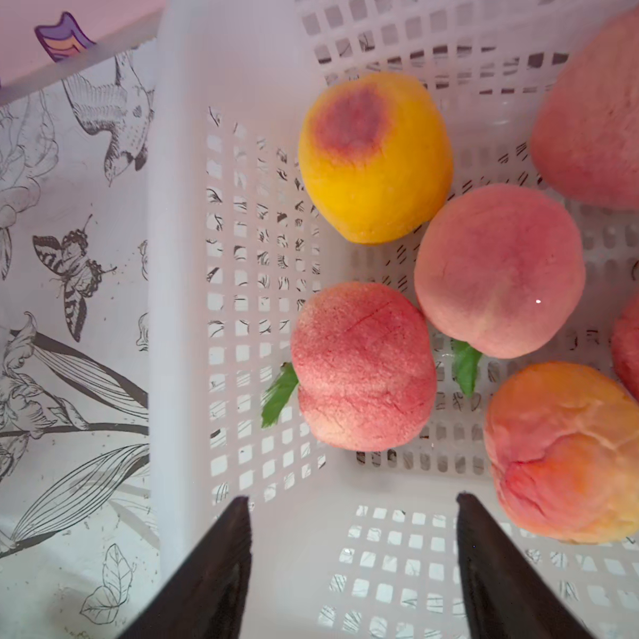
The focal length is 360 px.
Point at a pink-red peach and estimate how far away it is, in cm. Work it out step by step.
Position in the image: (362, 368)
Edges: (297, 376), (433, 357)
Size in pixels = √((433 − 297)² + (376 − 357)²) = 137 px
Physical size ≈ 6.0 cm
Depth = focal length × physical size / size in pixels = 360 × 6.0 / 137 = 15.8 cm
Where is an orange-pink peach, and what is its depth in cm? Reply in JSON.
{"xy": [575, 453], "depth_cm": 12.2}
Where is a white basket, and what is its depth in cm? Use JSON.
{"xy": [182, 249], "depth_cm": 13.5}
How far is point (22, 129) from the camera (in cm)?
31.0
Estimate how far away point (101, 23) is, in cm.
29.6
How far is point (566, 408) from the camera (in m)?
0.131
